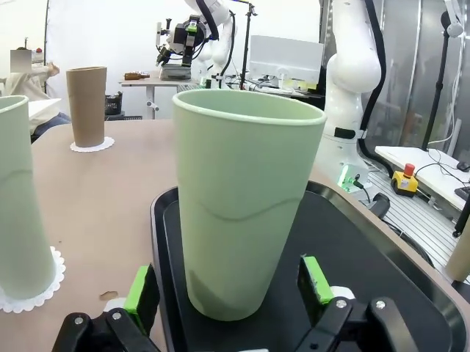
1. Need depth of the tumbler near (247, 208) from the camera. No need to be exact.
13 centimetres
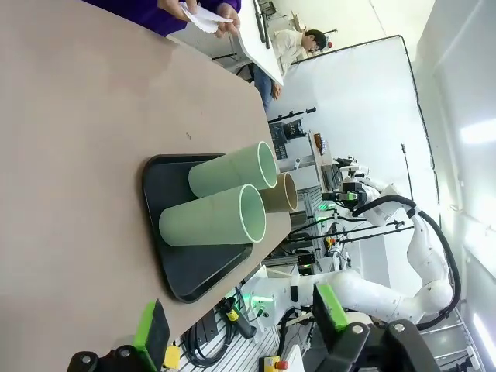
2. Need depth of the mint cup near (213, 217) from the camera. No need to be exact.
39 centimetres
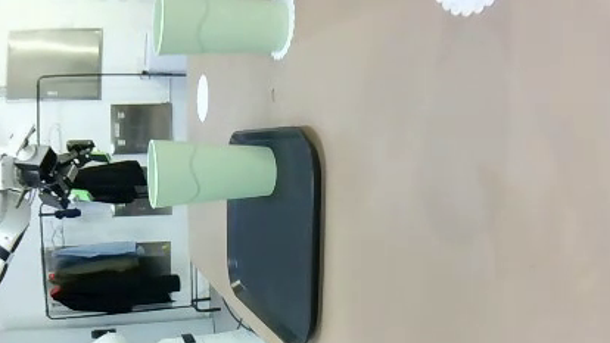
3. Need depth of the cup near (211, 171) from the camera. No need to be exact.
65 centimetres
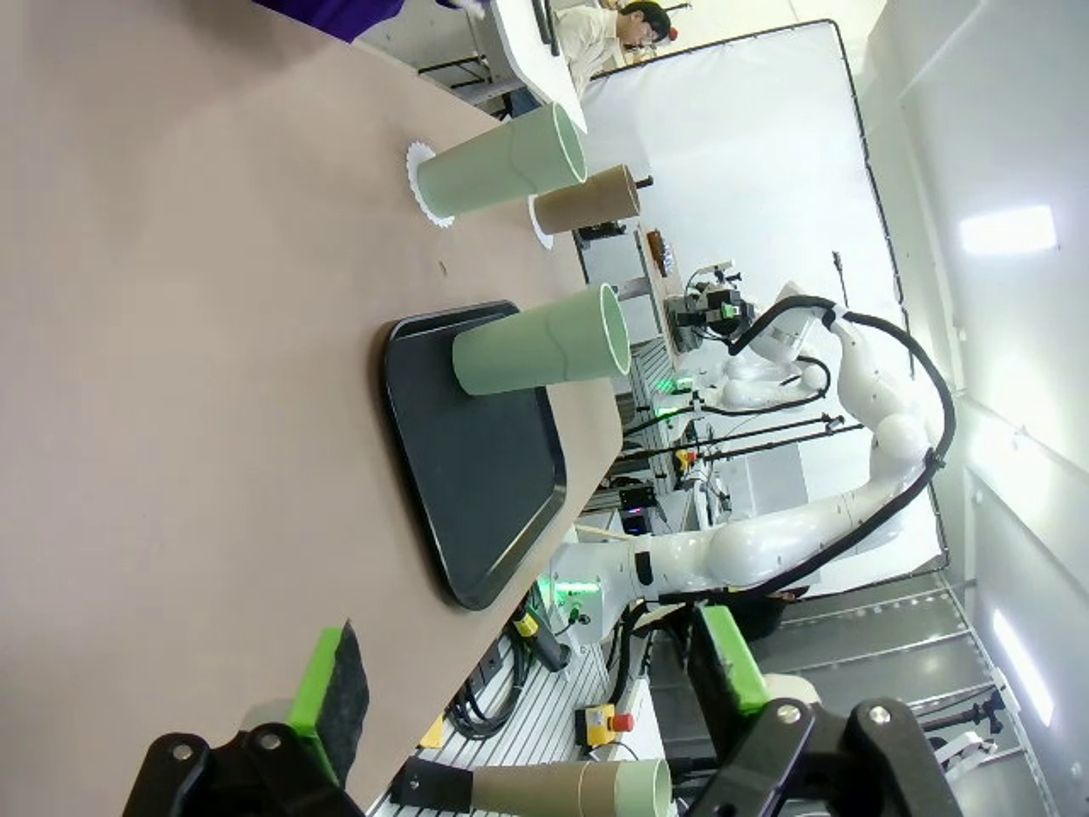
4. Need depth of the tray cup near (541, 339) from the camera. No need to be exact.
55 centimetres
